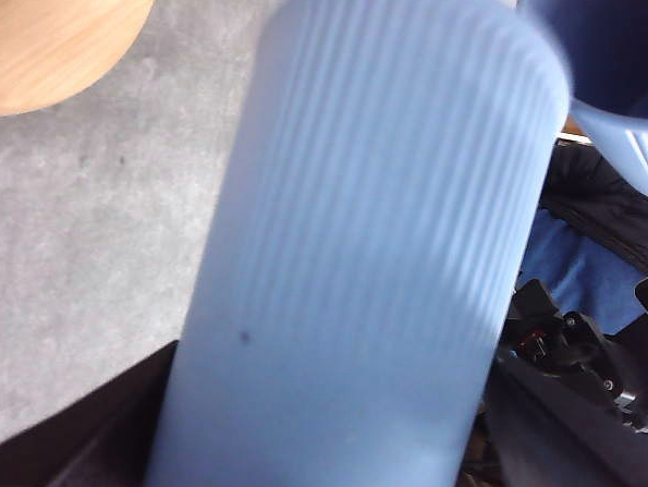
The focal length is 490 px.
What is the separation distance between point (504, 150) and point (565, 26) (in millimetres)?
106

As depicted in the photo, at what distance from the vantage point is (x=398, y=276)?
0.077 metres

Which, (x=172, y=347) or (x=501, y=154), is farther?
(x=172, y=347)

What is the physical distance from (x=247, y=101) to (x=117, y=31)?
0.140 m

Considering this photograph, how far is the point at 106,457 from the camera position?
9.0 cm

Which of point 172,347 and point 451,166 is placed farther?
point 172,347

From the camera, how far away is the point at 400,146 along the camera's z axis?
0.249 feet

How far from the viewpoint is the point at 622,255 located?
93.9cm

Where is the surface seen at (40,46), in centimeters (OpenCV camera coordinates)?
(-9.5, -6.6, 16.8)

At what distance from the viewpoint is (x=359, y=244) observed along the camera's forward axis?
7.6cm

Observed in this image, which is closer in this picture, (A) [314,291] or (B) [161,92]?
(A) [314,291]

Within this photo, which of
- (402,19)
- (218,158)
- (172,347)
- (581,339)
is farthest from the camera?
(218,158)

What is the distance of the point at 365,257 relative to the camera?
7.6 cm

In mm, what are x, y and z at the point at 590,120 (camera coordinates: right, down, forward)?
(70, -32, 129)

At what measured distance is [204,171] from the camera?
0.310 meters

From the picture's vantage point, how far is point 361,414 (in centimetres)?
7.8

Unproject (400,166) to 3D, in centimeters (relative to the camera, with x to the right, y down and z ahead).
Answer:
(1.2, -1.2, 7.6)

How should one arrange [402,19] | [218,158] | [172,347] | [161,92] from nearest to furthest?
[402,19] < [172,347] < [161,92] < [218,158]

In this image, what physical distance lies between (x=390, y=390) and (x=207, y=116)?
0.826 ft

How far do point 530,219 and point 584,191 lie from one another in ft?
3.425

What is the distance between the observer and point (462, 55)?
76 mm

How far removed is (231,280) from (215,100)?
0.241 meters

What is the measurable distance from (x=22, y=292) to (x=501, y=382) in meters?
0.190
